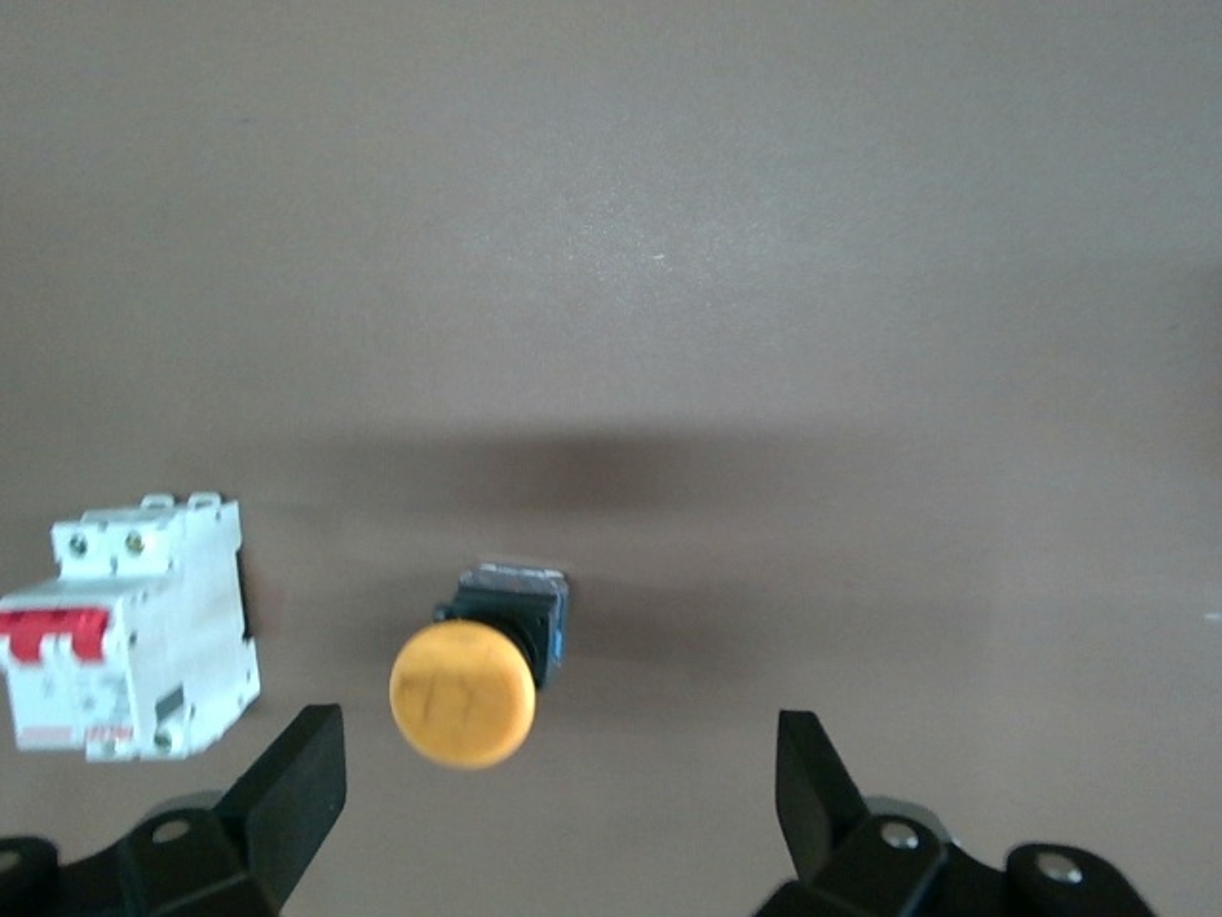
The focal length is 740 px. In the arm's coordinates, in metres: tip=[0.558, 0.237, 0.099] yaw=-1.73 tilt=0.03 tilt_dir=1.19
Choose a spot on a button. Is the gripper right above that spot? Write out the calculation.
Button: pixel (463, 694)
Where the gripper would land: (592, 593)
Error right in the picture: about -0.029 m
Error up in the picture: about -0.003 m
Picture right, in the arm's axes = (cos(yaw), sin(yaw)) = (cos(-1.73), sin(-1.73)) = (-0.159, -0.987)
Picture up, in the arm's axes = (-sin(yaw), cos(yaw)) = (0.987, -0.159)
Move = error right * picture right + error up * picture up = -0.029 * (-0.159, -0.987) + (-0.003) * (0.987, -0.159) = (0.002, 0.029) m
New position = tip + move = (0.558, 0.237) + (0.002, 0.029) = (0.560, 0.266) m
Distance to move = sqrt(0.002^2 + 0.029^2) = 0.029 m
Lined up (within 0.02 m)? 0.029 >= 0.02, so no
